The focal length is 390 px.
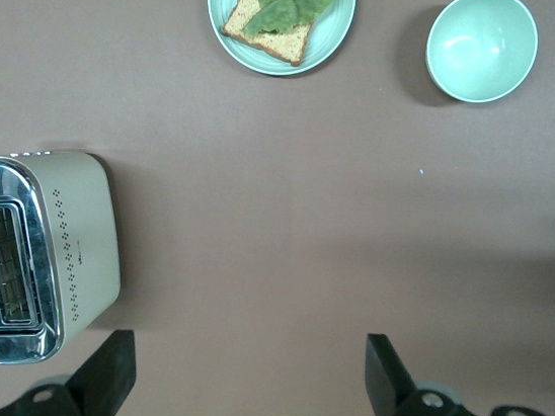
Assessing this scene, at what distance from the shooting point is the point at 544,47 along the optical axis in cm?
52.8

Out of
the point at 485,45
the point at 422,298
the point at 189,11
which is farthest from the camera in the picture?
the point at 422,298

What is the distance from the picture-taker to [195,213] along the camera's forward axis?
59.9cm

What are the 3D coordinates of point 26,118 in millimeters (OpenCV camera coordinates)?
(-383, -136, 592)

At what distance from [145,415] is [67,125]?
0.493m

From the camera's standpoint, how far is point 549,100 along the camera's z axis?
53.9 cm

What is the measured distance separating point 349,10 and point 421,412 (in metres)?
0.528

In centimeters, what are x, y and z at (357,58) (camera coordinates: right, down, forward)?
(11.1, -21.0, 54.9)

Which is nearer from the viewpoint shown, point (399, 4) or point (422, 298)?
point (399, 4)

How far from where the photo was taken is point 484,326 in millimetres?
597

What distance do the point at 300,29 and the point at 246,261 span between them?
341 mm

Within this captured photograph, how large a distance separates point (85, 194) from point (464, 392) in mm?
641

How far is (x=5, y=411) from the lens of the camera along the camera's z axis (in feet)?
0.353

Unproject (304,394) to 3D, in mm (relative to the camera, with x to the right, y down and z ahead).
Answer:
(43, 302, 635)

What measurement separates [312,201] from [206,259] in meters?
0.187

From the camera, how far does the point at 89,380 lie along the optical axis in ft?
0.384

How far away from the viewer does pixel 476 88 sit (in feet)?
1.725

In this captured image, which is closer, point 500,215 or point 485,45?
point 485,45

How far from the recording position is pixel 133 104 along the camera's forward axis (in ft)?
1.898

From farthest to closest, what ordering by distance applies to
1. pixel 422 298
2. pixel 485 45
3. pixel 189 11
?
pixel 422 298 > pixel 189 11 > pixel 485 45

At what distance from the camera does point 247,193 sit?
0.589 metres

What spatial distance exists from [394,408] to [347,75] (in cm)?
50.8

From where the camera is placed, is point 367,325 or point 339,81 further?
point 367,325
